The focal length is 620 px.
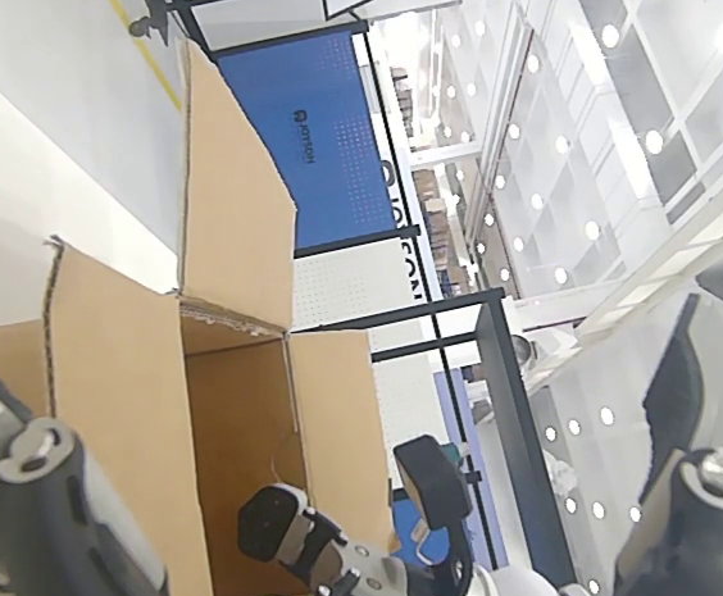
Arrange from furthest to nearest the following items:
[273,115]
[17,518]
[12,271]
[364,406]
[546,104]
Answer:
1. [546,104]
2. [273,115]
3. [364,406]
4. [12,271]
5. [17,518]

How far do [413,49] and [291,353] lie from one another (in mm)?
6678

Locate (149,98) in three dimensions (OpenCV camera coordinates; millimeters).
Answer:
(-940, -884, 2705)

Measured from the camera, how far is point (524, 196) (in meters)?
6.965

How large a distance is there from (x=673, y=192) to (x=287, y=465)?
19.325 ft

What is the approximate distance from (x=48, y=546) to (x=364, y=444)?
530 mm

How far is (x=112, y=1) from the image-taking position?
8.020 feet

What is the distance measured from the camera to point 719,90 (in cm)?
486.2

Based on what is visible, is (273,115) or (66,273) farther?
(273,115)

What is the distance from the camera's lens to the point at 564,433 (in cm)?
729.1

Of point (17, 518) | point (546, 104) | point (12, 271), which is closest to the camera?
point (17, 518)

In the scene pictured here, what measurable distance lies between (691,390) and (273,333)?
40.8 centimetres

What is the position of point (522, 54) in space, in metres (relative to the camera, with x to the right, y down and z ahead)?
(1.661, -2.515, 6.175)

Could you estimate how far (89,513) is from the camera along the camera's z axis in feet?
0.280

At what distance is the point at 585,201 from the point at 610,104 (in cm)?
109.6

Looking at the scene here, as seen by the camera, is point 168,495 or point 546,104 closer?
point 168,495

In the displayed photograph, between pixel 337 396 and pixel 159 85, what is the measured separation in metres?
2.701

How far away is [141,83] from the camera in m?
2.645

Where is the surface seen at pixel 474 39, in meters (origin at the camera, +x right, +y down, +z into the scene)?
(1.196, -2.733, 6.326)

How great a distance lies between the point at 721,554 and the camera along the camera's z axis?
74mm

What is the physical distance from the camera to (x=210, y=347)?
0.524m

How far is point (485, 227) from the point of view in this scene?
7.446 m
